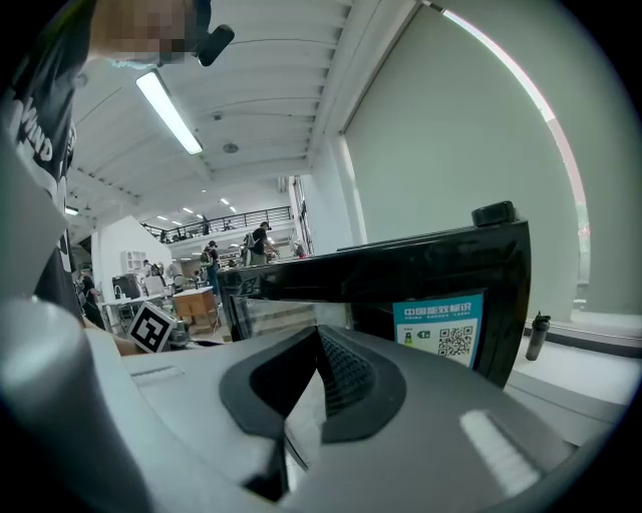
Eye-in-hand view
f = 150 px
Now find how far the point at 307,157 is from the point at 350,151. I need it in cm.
About 117.7cm
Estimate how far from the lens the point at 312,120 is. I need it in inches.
About 69.3in
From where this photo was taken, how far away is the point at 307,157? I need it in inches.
About 100.8in
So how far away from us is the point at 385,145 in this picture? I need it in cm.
About 112.7cm
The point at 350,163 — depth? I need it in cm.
About 172.8cm
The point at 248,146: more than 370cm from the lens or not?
No
